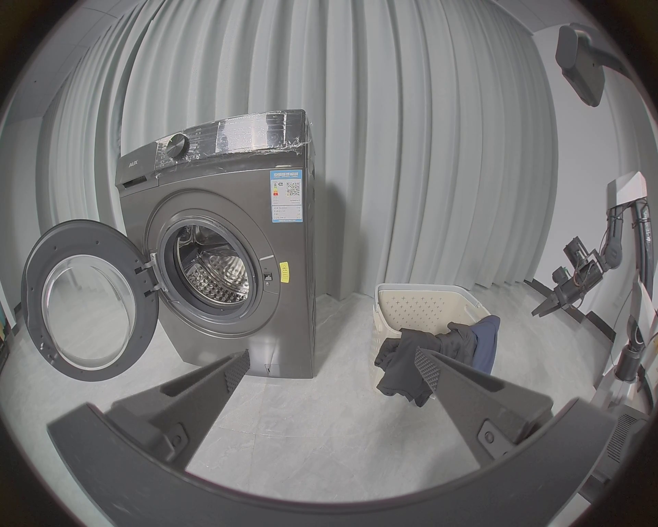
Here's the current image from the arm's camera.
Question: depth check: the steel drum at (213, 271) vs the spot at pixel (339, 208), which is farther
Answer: The spot at pixel (339, 208).

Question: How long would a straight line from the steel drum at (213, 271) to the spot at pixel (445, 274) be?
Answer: Approximately 1428 mm.

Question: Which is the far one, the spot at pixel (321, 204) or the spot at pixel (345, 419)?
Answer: The spot at pixel (321, 204).

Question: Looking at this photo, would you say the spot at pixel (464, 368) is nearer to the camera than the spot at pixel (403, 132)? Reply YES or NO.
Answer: YES.

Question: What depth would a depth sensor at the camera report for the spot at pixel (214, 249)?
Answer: Approximately 714 mm.

